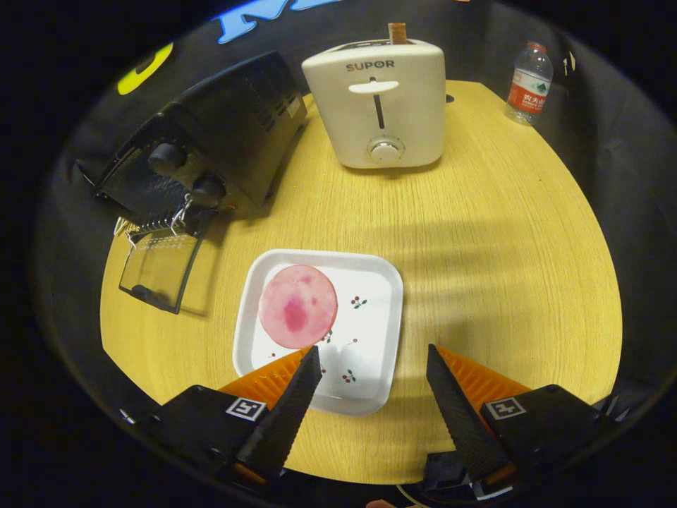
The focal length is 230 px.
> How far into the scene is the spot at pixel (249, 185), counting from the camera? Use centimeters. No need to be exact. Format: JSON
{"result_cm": 23}
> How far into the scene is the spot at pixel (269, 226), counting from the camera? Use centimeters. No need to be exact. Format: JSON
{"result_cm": 26}
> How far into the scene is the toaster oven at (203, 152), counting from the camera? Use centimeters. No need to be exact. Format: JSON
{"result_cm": 17}
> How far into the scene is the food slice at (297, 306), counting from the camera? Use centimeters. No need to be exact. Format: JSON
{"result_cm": 20}
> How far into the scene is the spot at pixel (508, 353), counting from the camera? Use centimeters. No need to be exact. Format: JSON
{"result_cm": 13}
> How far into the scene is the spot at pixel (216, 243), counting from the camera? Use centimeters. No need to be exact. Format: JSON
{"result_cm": 28}
